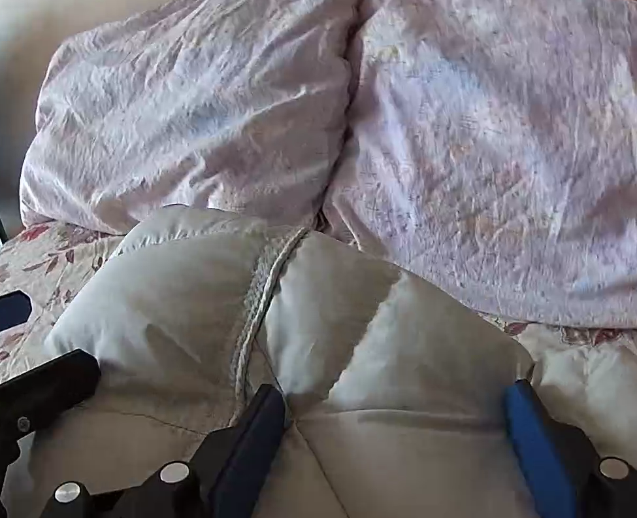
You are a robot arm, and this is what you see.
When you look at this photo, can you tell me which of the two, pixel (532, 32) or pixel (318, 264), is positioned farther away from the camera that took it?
pixel (532, 32)
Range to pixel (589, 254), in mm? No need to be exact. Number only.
288
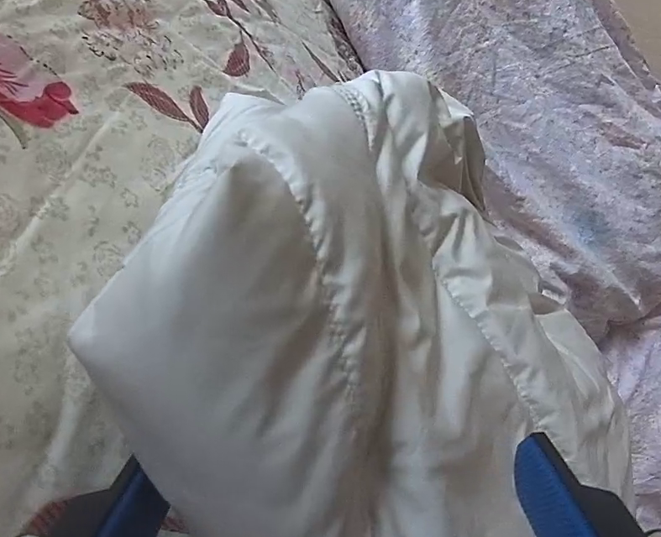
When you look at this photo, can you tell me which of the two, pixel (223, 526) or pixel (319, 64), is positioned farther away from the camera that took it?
pixel (319, 64)
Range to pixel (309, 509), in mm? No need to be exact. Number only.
99
